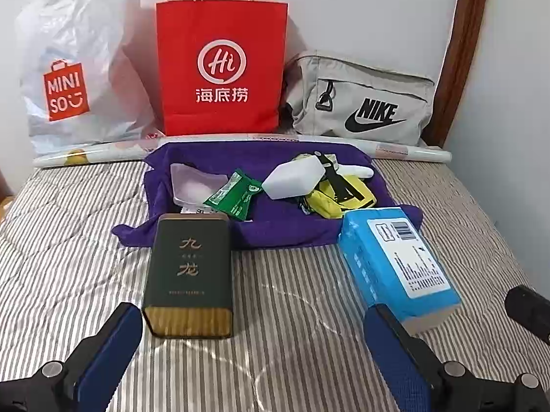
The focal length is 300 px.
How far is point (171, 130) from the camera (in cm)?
55.9
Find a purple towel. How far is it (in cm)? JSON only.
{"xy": [283, 227], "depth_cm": 35.9}
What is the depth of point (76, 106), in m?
0.42
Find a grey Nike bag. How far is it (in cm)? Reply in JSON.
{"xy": [361, 104], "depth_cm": 53.2}
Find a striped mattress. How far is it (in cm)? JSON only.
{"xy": [258, 374], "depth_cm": 26.0}
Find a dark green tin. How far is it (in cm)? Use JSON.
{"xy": [190, 276], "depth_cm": 26.2}
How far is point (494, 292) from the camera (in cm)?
34.0
